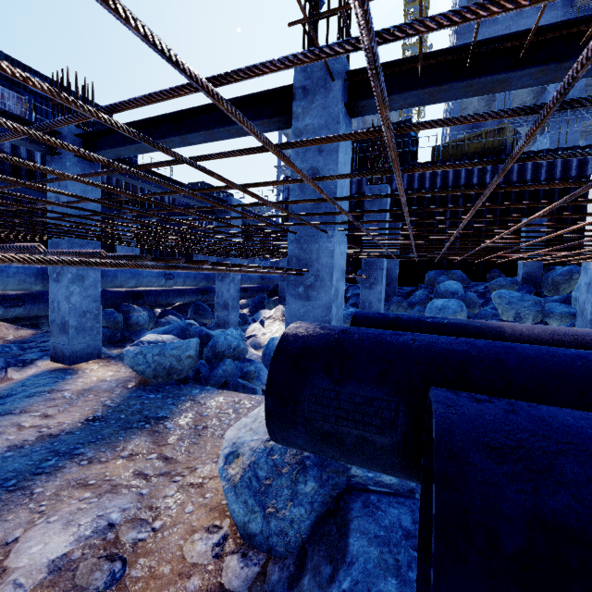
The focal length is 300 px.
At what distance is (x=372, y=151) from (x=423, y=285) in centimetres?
733

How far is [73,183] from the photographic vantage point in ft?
17.8

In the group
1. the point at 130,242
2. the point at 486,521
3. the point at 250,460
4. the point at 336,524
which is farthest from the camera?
the point at 130,242

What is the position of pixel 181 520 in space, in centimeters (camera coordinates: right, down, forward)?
(-81, 158, 209)

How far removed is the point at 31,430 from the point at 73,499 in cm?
153

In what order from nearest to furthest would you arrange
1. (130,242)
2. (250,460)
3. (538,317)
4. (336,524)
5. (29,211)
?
1. (336,524)
2. (250,460)
3. (130,242)
4. (538,317)
5. (29,211)

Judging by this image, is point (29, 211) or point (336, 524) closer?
point (336, 524)

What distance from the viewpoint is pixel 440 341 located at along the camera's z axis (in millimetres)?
1346

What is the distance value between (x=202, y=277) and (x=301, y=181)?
34.8ft

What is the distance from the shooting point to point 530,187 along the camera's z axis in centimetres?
170

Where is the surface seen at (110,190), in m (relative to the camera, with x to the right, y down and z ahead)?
(-1.22, -0.70, 1.94)

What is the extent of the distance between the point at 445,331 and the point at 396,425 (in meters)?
1.05

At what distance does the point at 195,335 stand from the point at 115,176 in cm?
390

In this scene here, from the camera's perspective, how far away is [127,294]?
940 cm

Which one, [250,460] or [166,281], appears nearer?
[250,460]

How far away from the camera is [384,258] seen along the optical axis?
26.6 feet

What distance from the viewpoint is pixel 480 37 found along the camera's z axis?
86.3ft

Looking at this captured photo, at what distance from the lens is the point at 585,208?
12.0 m

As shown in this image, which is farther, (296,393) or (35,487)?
(35,487)

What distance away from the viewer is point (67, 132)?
527cm

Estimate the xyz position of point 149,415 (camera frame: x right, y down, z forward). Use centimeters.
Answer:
(-182, 149, 368)

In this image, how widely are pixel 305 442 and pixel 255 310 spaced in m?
14.7

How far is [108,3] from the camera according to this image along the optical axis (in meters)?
0.57
